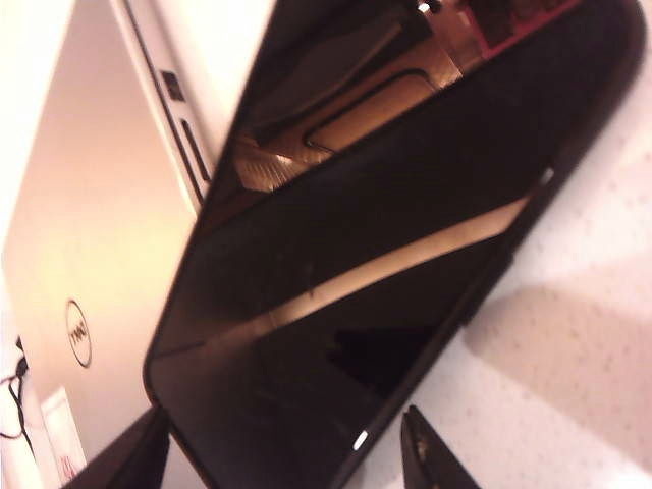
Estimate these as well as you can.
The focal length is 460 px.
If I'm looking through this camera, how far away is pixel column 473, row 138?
About 9.5 centimetres.
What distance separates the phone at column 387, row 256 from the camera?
About 10.9 centimetres.
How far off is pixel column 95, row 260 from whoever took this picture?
About 23.2 centimetres.
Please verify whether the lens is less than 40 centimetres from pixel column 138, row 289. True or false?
True.
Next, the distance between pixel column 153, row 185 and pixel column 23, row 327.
About 27.3 centimetres.
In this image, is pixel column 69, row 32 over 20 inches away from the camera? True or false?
False.
